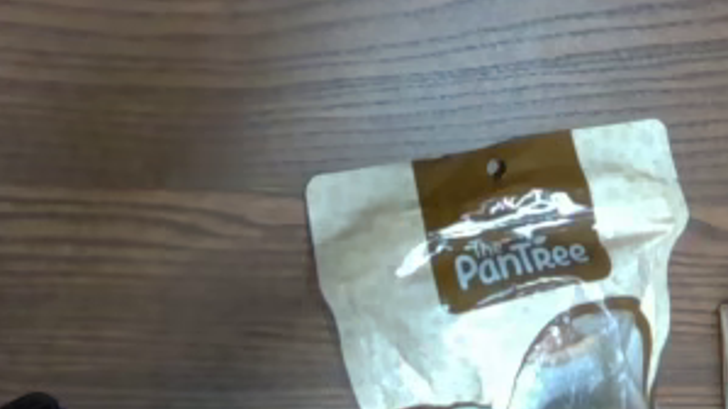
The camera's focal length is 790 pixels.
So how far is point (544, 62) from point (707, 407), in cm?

~17.2 centimeters

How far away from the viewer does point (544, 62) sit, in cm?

~32.3 centimeters

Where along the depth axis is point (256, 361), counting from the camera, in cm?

~33.0 centimeters

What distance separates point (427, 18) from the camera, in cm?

~31.9 centimeters

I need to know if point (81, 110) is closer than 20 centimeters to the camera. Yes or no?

no

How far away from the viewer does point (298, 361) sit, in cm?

~33.0 centimeters

